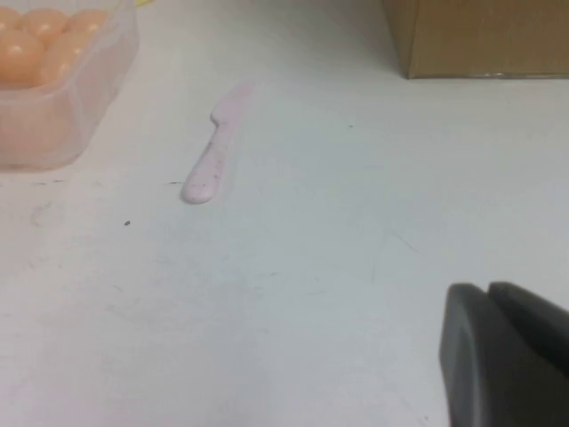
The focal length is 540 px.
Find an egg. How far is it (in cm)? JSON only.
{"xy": [22, 51], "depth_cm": 43.9}
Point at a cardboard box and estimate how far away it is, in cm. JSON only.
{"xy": [445, 37], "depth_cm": 44.5}
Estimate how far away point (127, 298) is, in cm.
29.1
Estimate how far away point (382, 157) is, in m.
0.38
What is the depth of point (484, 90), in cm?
45.3
